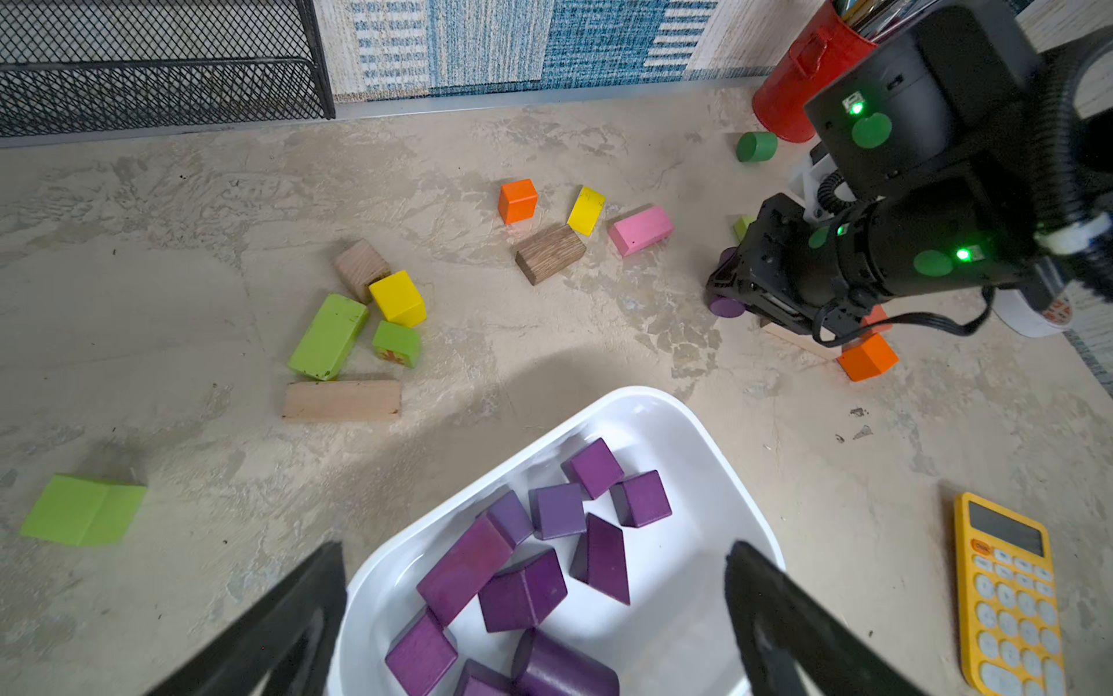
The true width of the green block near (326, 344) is 1.3 in.
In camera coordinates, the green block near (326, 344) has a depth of 11.0 in.
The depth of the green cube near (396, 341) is 10.9 in.
